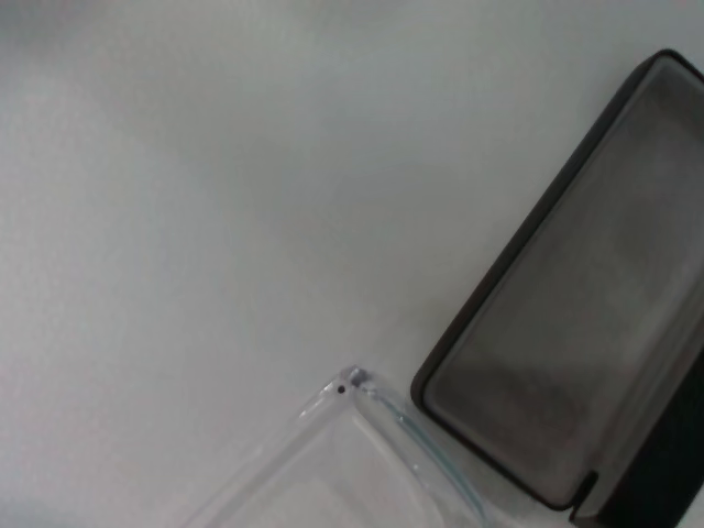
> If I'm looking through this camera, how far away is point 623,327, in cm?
26
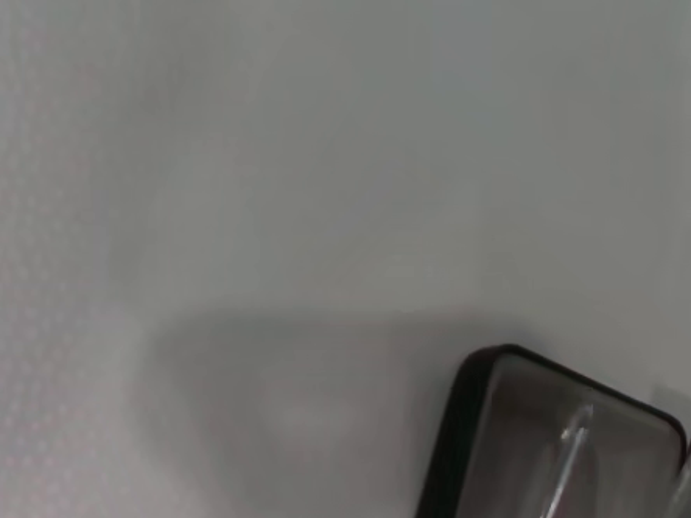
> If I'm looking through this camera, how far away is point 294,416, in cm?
23
